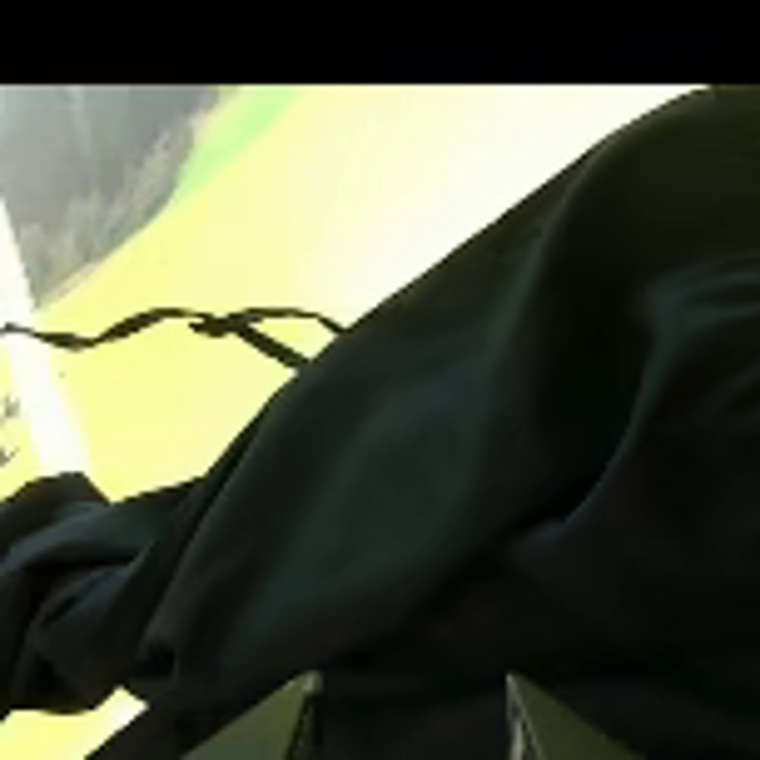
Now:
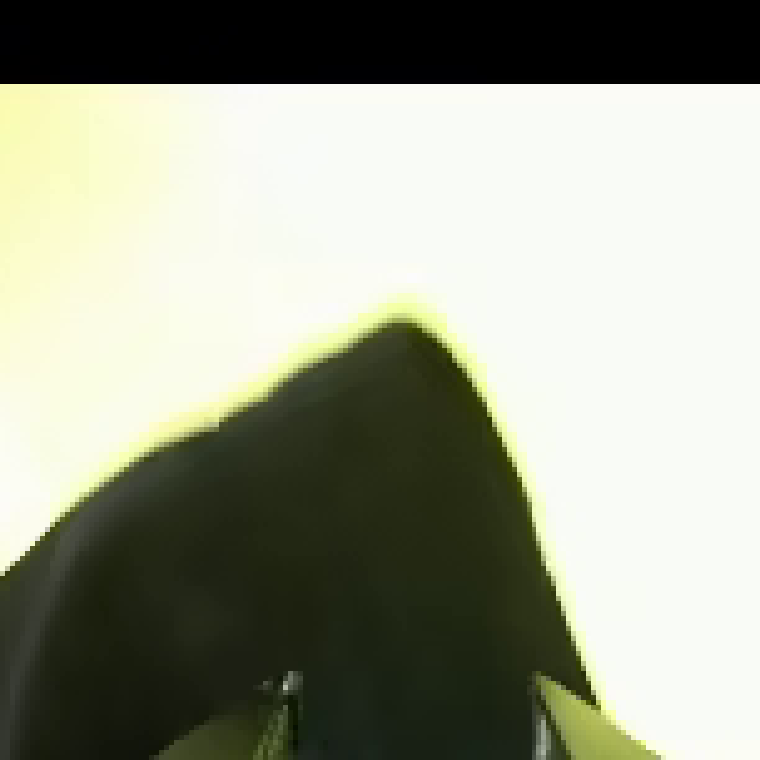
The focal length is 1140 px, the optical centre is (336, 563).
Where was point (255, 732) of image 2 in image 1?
on the gripper
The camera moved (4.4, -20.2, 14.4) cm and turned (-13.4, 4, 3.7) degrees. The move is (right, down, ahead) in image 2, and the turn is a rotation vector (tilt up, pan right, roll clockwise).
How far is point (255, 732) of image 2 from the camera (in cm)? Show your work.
In image 1: it moves with the camera, so can't triangulate
Depth by eye ~ 14.8 cm
